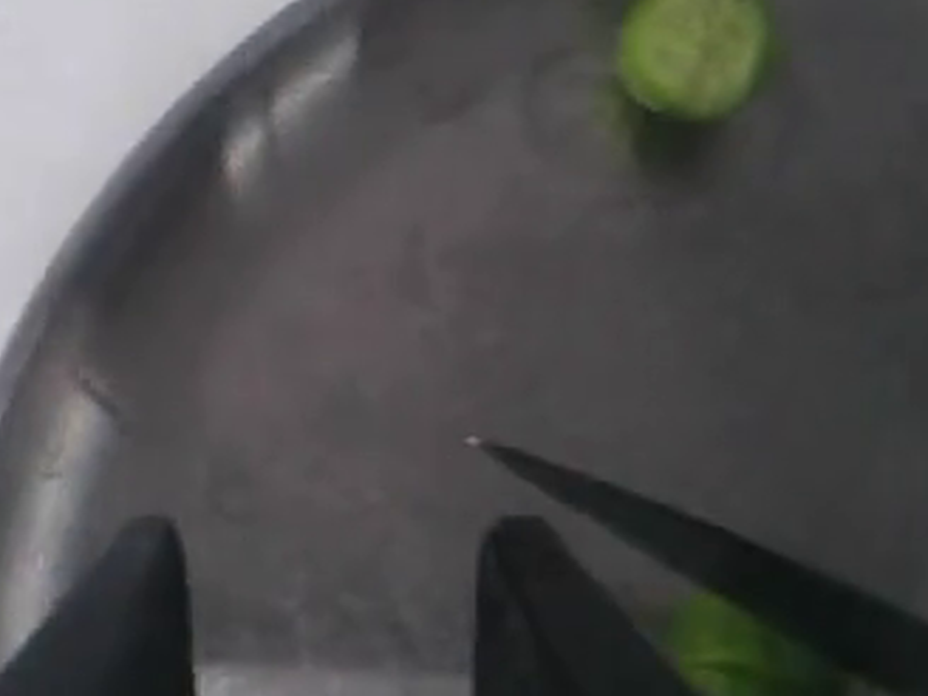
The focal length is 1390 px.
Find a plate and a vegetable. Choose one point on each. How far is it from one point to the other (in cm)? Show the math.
Plate: at (892, 323), depth ≈ 21.1 cm
Vegetable: at (691, 63), depth ≈ 20.8 cm
Offset across the image ≈ 5.0 cm
Depth offset = 21.1 − 20.8 = 0.3 cm
Straight-line distance = √(offset across the image² + depth offset²) = √(5.0² + 0.3²) = 5.0 cm
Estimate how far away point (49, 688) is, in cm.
8.8
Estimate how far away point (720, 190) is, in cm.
21.8
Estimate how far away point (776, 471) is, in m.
0.20
